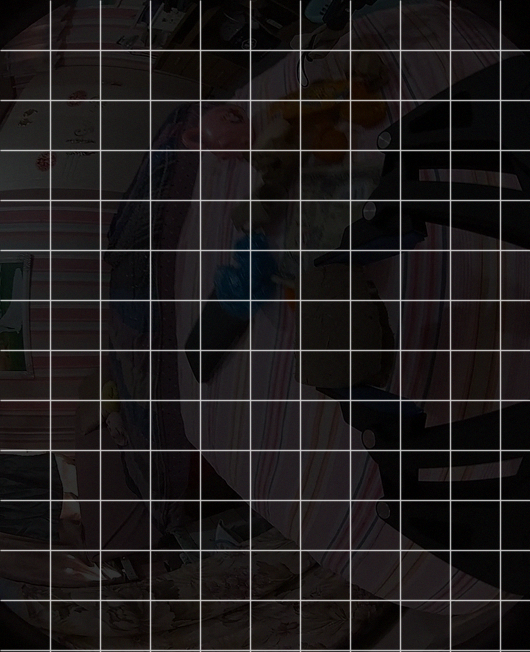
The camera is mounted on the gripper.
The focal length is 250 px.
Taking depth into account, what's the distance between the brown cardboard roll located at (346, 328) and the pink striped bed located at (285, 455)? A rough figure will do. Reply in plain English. Measured in 3D, the distance from the brown cardboard roll located at (346, 328) to the pink striped bed located at (285, 455) is 208 mm.
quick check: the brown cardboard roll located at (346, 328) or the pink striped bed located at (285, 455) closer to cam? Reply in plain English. Comparing how far the brown cardboard roll located at (346, 328) and the pink striped bed located at (285, 455) are from the camera, the nearer is the brown cardboard roll.
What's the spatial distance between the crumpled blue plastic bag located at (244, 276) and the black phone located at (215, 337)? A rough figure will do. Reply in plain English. From the crumpled blue plastic bag located at (244, 276) to the black phone located at (215, 337) it is 122 mm.
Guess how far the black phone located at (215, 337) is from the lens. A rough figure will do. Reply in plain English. Judging by eye, the black phone located at (215, 337) is 343 mm from the camera.
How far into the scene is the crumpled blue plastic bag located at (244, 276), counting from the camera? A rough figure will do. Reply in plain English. The depth of the crumpled blue plastic bag located at (244, 276) is 252 mm.
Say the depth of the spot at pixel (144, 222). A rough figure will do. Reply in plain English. The spot at pixel (144, 222) appears at a camera distance of 823 mm.
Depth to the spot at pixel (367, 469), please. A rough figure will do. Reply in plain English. Along the camera's viewing axis, the spot at pixel (367, 469) is 171 mm out.
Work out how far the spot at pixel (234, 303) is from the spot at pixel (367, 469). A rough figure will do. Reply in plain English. The distance from the spot at pixel (234, 303) to the spot at pixel (367, 469) is 201 mm.
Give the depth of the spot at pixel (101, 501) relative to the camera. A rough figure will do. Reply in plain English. The camera depth at the spot at pixel (101, 501) is 1141 mm.
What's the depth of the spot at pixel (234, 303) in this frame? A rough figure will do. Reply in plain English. From the viewpoint of this photo, the spot at pixel (234, 303) is 254 mm away.
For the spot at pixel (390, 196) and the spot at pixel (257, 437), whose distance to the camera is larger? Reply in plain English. Between the spot at pixel (390, 196) and the spot at pixel (257, 437), the object deeper in the scene is the spot at pixel (257, 437).
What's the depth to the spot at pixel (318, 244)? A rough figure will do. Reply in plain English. In camera coordinates, the spot at pixel (318, 244) has a depth of 201 mm.
